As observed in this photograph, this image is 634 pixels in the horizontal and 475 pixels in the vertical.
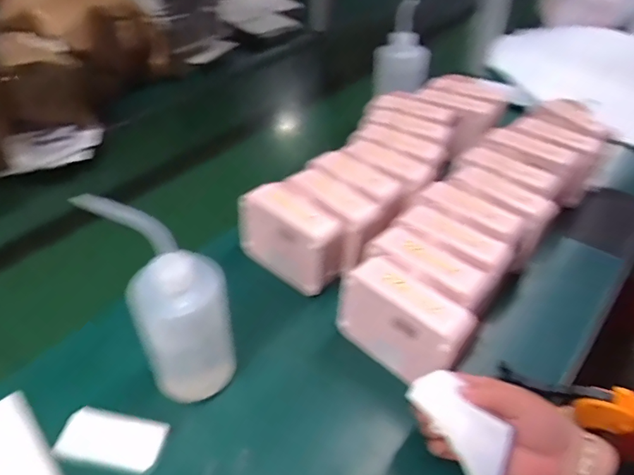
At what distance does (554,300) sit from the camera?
1.910 ft

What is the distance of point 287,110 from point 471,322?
1.125 meters

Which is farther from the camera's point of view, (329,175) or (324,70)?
(324,70)

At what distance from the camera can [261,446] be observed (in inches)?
17.37

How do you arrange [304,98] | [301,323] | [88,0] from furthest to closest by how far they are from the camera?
[304,98] → [88,0] → [301,323]

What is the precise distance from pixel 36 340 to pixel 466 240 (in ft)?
1.885

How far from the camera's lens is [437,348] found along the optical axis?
1.456 feet

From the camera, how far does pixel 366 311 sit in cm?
48.9

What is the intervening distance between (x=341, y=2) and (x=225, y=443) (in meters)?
1.110

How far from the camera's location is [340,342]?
530 mm

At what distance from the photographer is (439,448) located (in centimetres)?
40.9

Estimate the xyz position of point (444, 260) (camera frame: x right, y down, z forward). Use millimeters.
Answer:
(132, 24, 502)

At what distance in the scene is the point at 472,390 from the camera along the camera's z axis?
1.333 ft

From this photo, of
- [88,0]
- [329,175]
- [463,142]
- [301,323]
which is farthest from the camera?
[88,0]

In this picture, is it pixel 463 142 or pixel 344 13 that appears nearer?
pixel 463 142

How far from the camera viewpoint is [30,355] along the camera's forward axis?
62.8 cm

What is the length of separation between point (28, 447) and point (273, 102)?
1186 mm

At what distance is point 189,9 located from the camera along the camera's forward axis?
3.543 feet

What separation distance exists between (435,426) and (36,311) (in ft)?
1.790

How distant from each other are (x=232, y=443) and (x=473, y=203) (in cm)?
37.6

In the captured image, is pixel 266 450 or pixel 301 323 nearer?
pixel 266 450

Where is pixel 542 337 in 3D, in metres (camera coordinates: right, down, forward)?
(0.251, 0.112, 0.548)

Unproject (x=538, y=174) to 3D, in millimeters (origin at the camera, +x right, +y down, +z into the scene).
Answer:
(282, -81, 624)
